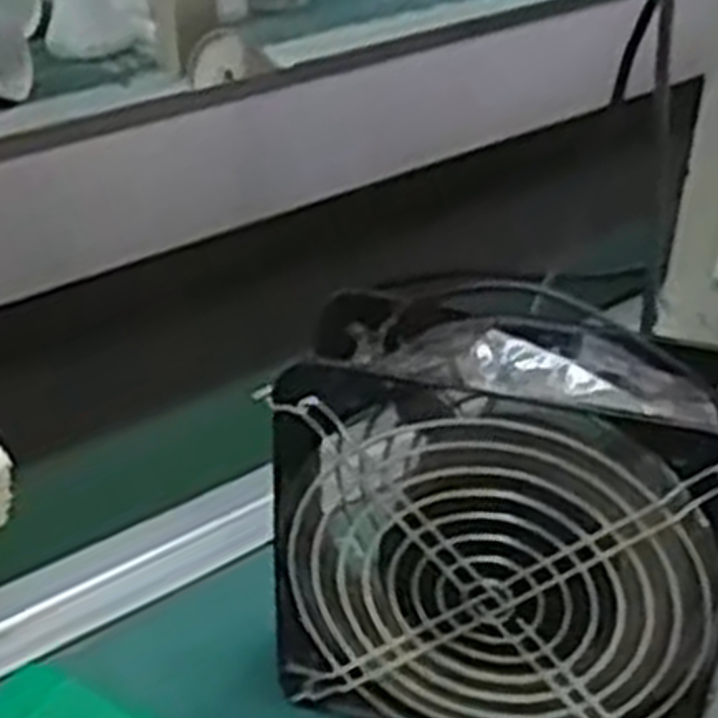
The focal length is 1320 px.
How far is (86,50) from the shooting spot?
105.3 centimetres

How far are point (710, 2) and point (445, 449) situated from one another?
0.340 m

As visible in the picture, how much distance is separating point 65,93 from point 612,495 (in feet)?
2.394

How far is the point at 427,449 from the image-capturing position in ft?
1.329

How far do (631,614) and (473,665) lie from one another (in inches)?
2.36

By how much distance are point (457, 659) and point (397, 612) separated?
0.027m

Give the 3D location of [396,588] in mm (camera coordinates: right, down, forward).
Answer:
(12, 76, 433)

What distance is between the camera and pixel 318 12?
4.112 ft

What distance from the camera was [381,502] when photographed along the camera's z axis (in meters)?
0.418

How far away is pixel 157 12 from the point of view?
3.384 ft

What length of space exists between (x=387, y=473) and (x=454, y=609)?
0.054 metres

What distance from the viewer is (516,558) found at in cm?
41.3

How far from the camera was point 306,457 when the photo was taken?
42.4 centimetres

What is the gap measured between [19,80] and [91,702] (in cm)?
61.3

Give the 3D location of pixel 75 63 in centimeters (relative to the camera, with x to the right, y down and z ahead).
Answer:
(-21.6, -22.3, 104.9)

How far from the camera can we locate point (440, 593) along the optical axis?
1.406 ft

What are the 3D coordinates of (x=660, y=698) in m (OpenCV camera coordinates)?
(0.100, 0.112, 0.425)

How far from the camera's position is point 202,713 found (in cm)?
47.6
